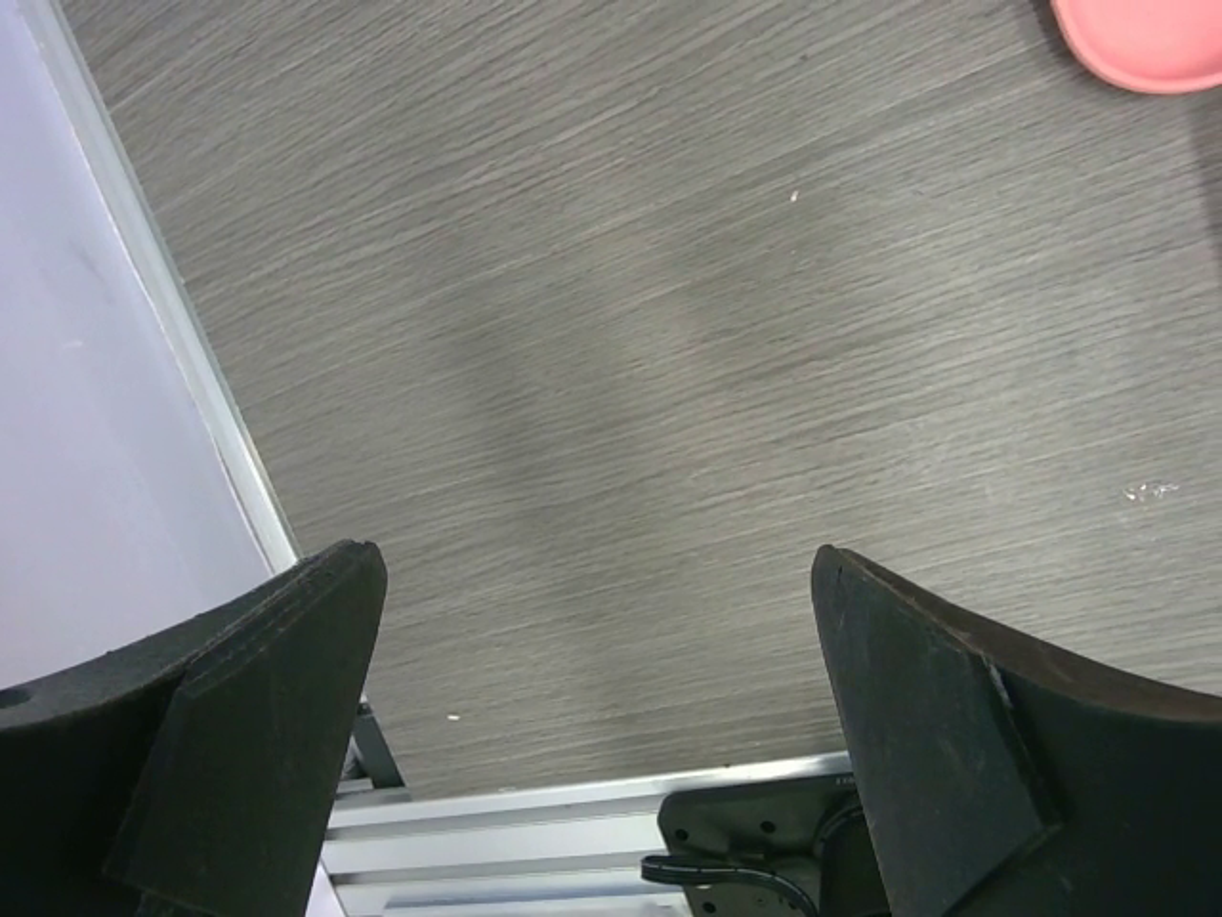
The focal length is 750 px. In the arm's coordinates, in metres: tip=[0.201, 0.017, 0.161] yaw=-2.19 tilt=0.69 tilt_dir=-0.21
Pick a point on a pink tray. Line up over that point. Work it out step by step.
Pink tray: pixel (1148, 46)
Where the gripper would land: (719, 417)
Error right in the image ≈ 0.122 m
Error up in the image ≈ 0.118 m
Image right, in the arm's axes = (cos(yaw), sin(yaw)) = (cos(-2.19), sin(-2.19)) = (-0.580, -0.814)
Image up, in the arm's axes = (-sin(yaw), cos(yaw)) = (0.814, -0.580)
Move = error right × image right + error up × image up = 0.122 × (-0.580, -0.814) + 0.118 × (0.814, -0.580) = (0.025, -0.168) m
New position = tip + move = (0.201, 0.017) + (0.025, -0.168) = (0.226, -0.151) m
Distance to move = √(0.025² + (-0.168)²) = 0.170 m
Lined up already (within 0.02 m)? 0.170 ≥ 0.02, so no
